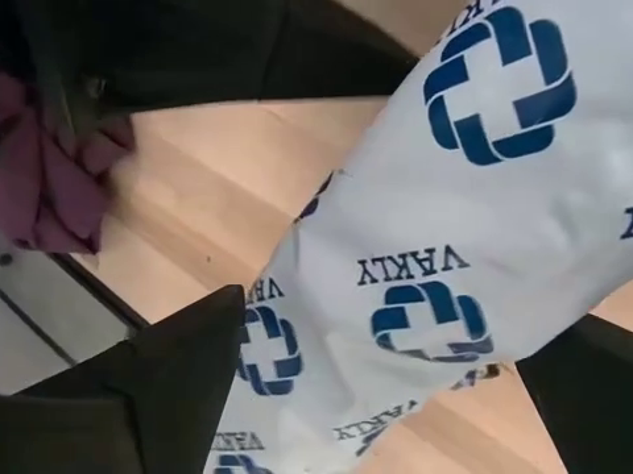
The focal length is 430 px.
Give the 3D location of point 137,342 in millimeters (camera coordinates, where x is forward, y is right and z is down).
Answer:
(75, -30, 18)

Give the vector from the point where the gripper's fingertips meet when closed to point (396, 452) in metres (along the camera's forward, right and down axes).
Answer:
(0.125, 0.027, 0.100)

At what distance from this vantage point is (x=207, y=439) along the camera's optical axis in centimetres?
8.5

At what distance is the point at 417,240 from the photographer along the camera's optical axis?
78 mm

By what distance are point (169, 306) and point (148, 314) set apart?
0.03 meters

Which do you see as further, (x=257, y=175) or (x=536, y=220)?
(x=257, y=175)

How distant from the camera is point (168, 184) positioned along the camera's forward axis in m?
0.28

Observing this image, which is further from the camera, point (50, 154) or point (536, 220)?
point (50, 154)

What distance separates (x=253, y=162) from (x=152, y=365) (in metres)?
0.18

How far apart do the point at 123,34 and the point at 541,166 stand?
0.282 ft

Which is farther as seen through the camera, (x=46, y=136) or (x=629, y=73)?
(x=46, y=136)

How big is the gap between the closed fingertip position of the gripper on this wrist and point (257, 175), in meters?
0.15

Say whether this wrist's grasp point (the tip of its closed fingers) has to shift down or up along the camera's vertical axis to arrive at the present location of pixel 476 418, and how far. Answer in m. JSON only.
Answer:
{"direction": "down", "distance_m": 0.069}

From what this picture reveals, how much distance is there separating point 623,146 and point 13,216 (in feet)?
1.09

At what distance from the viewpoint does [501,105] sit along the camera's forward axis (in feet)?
0.21

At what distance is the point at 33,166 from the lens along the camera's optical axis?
0.895ft

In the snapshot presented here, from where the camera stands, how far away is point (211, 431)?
0.09 metres

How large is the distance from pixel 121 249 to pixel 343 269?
0.28 meters

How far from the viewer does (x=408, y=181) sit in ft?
0.25

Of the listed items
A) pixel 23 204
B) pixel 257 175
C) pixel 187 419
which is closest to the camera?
pixel 187 419

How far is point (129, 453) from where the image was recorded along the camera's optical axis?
60 millimetres

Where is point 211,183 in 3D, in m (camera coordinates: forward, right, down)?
(0.260, -0.062, -0.032)

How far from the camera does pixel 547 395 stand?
0.278 feet

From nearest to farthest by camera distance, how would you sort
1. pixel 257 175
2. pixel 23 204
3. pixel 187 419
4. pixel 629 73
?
pixel 629 73 < pixel 187 419 < pixel 257 175 < pixel 23 204

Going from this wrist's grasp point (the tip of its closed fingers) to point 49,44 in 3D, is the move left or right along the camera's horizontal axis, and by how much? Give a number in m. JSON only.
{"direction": "left", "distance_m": 0.071}

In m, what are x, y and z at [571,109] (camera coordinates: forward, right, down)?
(0.061, 0.037, -0.019)

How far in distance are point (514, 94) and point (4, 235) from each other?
0.34 metres
